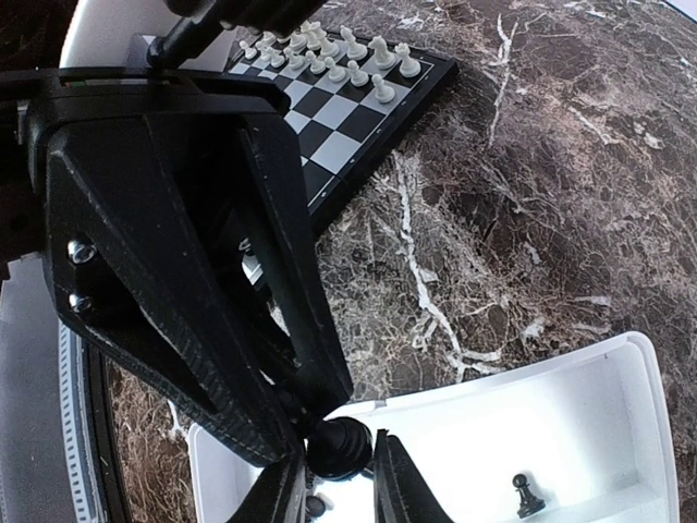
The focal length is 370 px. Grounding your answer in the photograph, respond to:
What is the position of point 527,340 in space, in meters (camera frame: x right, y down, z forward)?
(0.109, 0.045, 0.193)

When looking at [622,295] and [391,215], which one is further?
[391,215]

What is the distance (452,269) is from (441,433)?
0.10 metres

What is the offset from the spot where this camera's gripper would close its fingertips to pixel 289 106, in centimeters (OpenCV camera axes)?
(-1.8, -10.9, 3.4)

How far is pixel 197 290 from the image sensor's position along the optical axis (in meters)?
0.07

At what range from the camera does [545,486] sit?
6.07 inches

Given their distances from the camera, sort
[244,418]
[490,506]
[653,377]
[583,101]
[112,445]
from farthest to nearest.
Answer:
[112,445] > [583,101] > [490,506] > [653,377] > [244,418]

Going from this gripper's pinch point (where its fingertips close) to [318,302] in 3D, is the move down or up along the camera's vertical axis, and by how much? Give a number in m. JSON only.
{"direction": "up", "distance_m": 0.042}

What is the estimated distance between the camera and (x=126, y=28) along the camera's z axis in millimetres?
91

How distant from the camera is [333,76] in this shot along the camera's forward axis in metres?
0.31

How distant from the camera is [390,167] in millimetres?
275

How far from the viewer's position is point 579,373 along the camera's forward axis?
0.17 meters

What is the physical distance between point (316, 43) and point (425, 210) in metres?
0.23

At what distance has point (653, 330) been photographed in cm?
15.8

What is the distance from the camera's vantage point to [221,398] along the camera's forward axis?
6.9cm

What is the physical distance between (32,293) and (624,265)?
2.600ft

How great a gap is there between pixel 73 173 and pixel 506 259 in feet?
0.72

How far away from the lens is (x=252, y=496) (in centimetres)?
6.4

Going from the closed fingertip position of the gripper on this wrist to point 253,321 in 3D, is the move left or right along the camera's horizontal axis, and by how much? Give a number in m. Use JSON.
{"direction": "left", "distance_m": 0.026}

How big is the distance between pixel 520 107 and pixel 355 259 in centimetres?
17.2

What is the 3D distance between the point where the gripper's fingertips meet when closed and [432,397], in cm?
8.7

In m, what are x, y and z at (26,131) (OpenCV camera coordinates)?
(-0.071, -0.030, 0.061)

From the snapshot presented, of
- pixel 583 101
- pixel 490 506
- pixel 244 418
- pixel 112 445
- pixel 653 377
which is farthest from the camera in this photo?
pixel 112 445

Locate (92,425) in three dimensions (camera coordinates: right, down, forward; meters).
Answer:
(-0.275, 0.182, 0.327)

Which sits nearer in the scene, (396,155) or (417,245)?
(417,245)

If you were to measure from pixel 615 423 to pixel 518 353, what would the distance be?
7.2cm

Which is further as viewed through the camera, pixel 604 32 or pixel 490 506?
pixel 604 32
